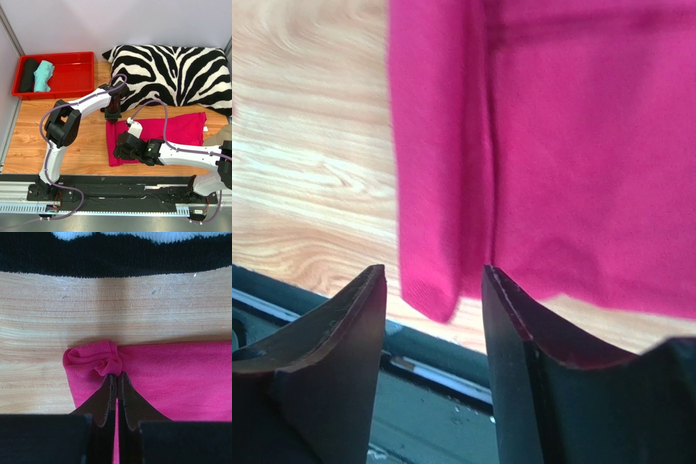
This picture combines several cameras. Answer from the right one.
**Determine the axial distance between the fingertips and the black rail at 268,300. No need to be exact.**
8 cm

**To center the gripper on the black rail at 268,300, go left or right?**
left

